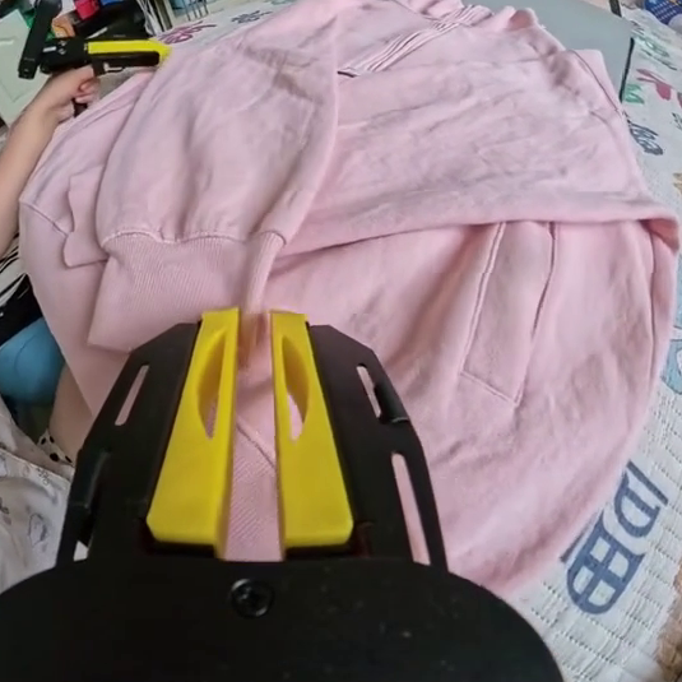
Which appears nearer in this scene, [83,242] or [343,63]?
[83,242]

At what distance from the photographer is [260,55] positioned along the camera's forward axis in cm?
46.5

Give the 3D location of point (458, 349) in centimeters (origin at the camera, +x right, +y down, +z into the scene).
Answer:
(7.6, 0.6, 22.9)

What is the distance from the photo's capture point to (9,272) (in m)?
0.547

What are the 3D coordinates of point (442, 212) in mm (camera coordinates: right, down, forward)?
(84, -99, 272)

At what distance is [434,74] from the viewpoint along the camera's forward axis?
0.404m

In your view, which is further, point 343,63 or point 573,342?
point 343,63

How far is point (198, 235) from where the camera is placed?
0.282 meters

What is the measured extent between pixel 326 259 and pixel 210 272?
0.092 meters

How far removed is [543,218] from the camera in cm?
27.3

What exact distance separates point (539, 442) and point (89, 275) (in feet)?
1.292

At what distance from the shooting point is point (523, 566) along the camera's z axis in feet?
0.568

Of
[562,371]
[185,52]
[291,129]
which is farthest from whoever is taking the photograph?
[185,52]

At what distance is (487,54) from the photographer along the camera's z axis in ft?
1.492

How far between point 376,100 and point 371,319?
30.2 centimetres

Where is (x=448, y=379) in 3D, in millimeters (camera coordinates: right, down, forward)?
(67, 23, 221)

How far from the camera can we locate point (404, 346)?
0.800 ft

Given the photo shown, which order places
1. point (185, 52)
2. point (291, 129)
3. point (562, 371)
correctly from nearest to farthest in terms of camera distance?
point (562, 371) → point (291, 129) → point (185, 52)

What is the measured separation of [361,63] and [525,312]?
43.4 cm

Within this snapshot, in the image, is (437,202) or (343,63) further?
(343,63)

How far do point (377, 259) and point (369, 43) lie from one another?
464mm

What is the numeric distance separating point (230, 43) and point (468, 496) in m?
0.746

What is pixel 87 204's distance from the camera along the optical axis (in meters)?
0.304
